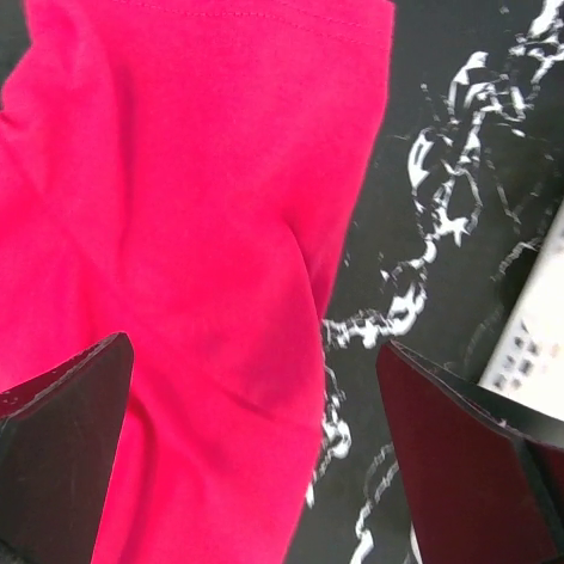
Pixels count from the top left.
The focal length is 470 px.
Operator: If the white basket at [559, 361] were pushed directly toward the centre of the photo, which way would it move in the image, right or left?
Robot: Left
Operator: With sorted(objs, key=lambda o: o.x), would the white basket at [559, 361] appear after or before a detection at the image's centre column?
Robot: After
